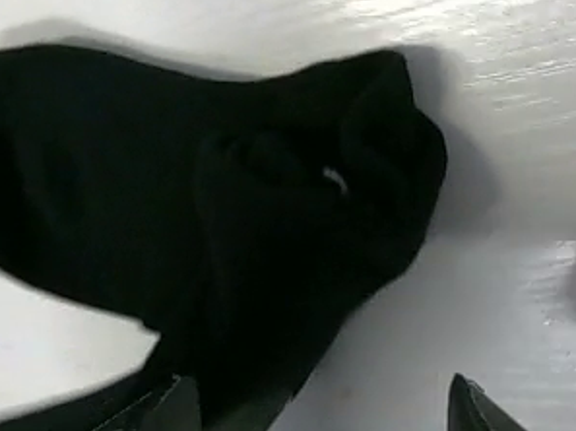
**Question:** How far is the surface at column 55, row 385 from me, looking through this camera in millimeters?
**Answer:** 322

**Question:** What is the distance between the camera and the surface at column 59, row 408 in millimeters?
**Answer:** 181

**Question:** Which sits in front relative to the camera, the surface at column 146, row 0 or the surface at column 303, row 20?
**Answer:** surface at column 303, row 20

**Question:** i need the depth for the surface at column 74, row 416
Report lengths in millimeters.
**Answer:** 178

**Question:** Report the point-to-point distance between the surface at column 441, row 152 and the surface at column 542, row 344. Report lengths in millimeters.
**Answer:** 48

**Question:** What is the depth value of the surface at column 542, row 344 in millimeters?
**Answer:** 164

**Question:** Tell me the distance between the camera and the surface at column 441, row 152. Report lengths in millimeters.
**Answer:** 161

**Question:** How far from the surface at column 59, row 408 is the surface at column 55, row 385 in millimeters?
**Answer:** 150

